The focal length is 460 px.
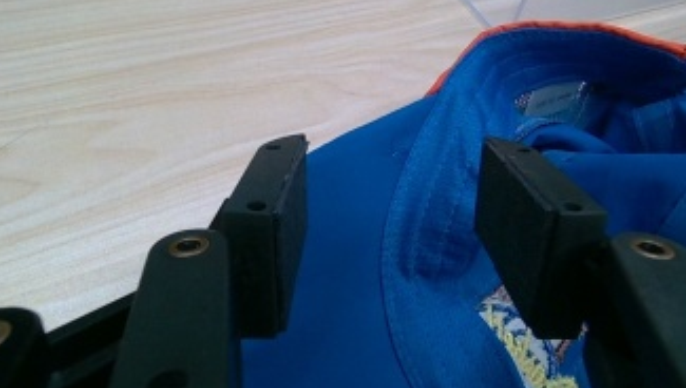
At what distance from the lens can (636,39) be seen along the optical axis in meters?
0.16

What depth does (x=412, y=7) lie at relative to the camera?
24.7cm

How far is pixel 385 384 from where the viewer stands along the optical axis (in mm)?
135

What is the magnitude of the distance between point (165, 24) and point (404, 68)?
0.12 m

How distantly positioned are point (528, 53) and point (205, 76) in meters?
0.14

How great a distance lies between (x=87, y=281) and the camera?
0.15 meters

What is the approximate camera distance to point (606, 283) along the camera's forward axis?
69mm

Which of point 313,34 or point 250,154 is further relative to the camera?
point 313,34

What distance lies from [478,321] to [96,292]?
0.12 meters

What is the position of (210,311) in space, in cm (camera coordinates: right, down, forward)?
(-1.7, 1.5, 6.2)

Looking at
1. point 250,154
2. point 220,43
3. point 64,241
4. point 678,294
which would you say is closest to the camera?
point 678,294

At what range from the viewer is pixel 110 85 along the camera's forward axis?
0.655 ft

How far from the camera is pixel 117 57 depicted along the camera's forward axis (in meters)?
0.21

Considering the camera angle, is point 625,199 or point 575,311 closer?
point 575,311

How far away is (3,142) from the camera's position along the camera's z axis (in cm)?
17.9

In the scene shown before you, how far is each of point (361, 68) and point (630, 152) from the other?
0.397ft

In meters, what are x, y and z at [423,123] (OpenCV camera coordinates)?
(0.026, -0.023, 0.147)

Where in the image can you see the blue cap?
(594, 199)
